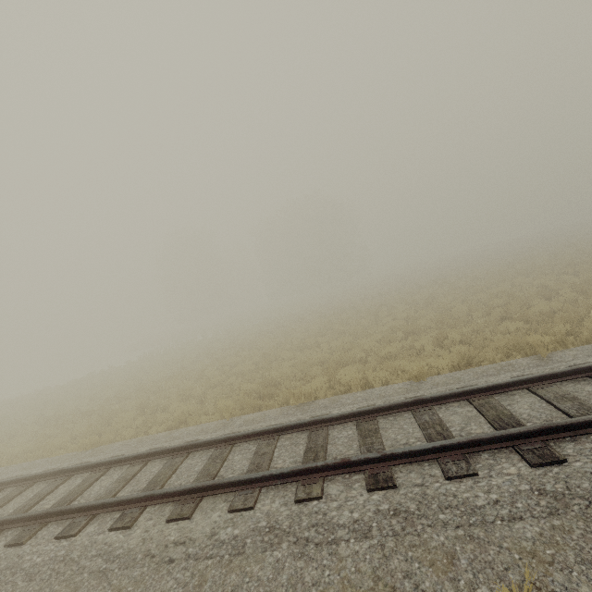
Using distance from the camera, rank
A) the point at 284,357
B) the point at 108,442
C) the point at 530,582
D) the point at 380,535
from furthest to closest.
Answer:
1. the point at 284,357
2. the point at 108,442
3. the point at 380,535
4. the point at 530,582

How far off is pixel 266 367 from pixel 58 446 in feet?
26.0

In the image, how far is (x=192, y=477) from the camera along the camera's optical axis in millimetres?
5797

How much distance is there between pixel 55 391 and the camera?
24.8m

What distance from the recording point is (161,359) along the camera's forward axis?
24734 mm

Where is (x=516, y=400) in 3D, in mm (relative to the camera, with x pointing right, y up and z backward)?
(4029, -1901, -5406)

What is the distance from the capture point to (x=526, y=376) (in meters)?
5.64

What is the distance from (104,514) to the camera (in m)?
5.41

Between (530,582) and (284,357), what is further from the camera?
(284,357)

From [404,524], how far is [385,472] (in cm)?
78

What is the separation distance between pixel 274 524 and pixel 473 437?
3.15 meters

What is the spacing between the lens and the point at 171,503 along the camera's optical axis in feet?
17.0

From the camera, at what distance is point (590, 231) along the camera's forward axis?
31.8 m

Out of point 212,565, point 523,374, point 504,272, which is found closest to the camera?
point 212,565

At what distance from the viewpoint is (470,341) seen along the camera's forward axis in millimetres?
10211

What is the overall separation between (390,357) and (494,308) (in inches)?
243

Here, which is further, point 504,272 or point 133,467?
point 504,272

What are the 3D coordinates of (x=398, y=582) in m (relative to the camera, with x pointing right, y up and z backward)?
(1.07, -3.00, -3.11)

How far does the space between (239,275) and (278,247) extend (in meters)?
14.3

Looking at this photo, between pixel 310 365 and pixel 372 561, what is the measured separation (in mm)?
8439

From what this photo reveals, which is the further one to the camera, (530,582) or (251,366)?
(251,366)

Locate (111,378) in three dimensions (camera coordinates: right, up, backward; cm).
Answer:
(-1339, -601, -2148)
